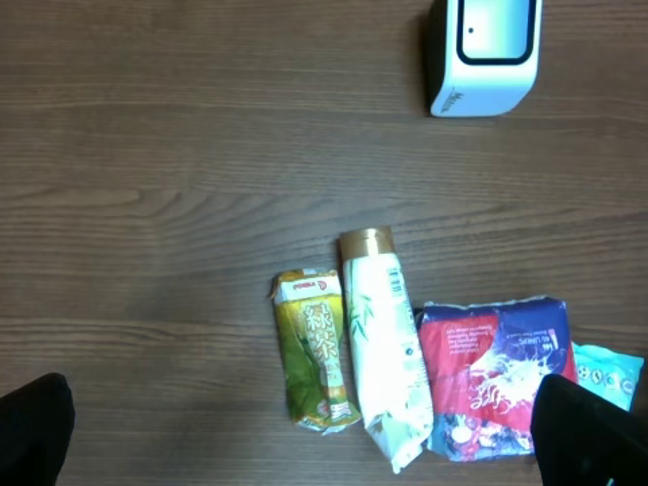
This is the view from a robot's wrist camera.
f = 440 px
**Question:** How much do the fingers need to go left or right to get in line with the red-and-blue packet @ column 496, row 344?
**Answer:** 16.6 centimetres right.

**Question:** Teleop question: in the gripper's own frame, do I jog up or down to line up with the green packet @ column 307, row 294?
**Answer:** Down.

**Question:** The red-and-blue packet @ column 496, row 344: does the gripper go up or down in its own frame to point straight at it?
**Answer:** Down.

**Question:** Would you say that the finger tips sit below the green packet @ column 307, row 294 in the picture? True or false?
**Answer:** True.

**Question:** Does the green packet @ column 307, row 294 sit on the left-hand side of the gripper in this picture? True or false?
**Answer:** False.

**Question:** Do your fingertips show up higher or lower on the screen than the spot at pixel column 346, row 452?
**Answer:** Higher.

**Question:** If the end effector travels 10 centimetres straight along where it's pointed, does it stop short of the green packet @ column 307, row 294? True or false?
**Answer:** True.

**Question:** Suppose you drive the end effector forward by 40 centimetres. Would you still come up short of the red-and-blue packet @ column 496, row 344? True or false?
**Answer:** False.

